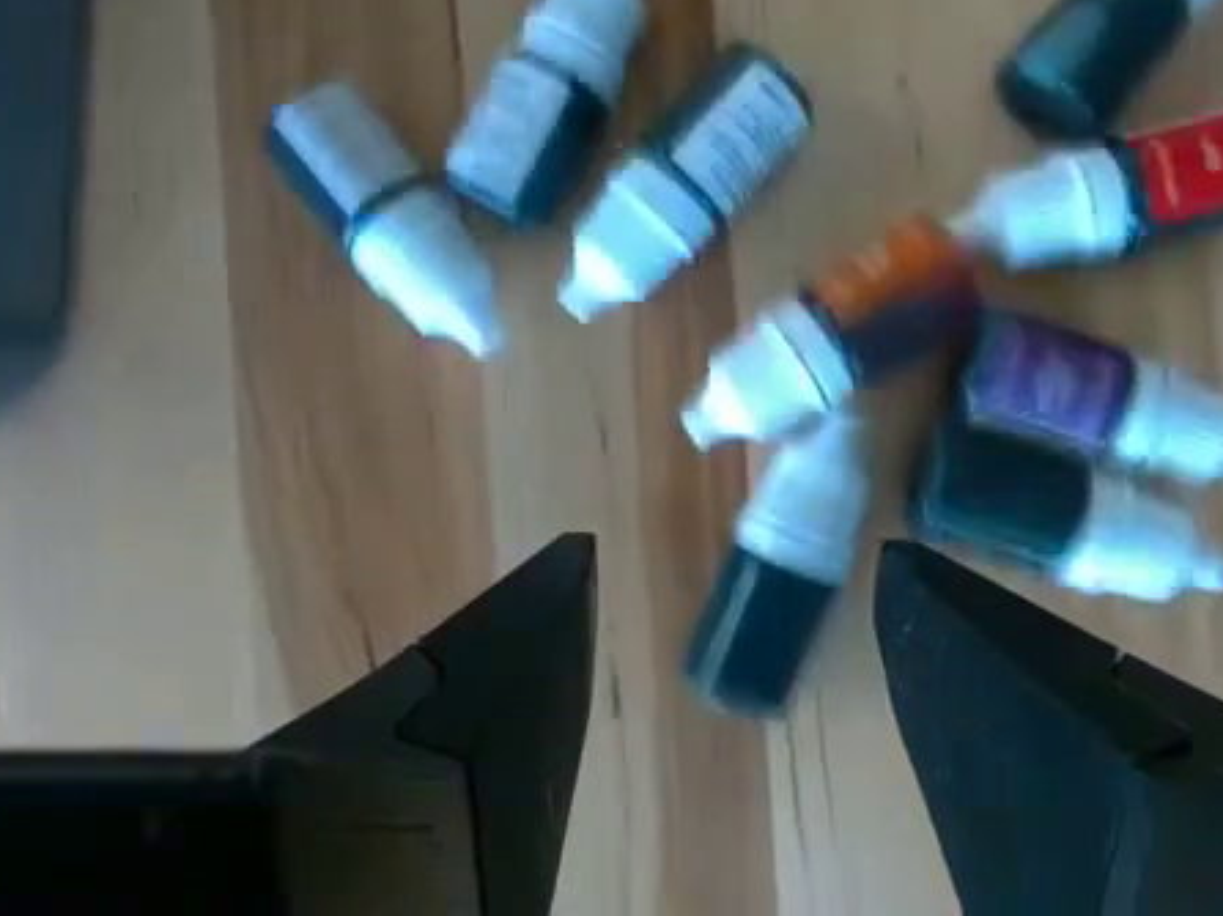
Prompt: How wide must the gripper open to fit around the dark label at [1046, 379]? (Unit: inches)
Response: 0.9 in

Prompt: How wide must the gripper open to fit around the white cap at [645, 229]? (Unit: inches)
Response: 0.6 in

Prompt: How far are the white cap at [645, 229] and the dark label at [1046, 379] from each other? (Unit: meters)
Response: 0.063 m

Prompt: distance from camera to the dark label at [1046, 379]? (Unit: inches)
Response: 5.1 in

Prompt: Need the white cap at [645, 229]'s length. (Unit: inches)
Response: 1.0 in

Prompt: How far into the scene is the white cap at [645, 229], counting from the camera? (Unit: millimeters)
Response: 134 mm

